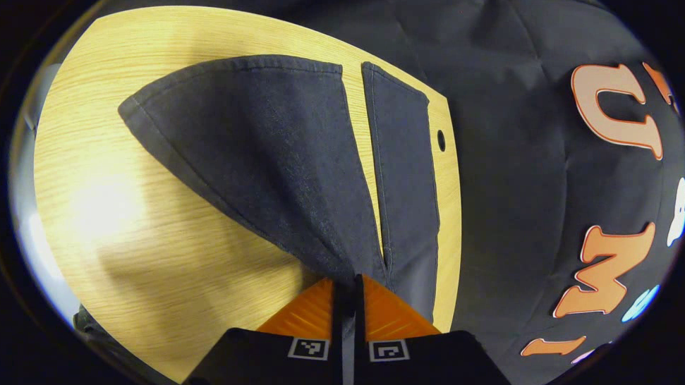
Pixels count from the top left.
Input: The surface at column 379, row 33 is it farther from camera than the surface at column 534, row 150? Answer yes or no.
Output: Yes
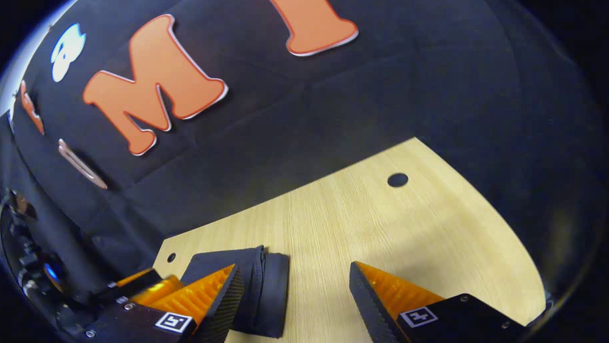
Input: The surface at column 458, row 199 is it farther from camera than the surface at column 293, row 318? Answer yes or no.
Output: Yes
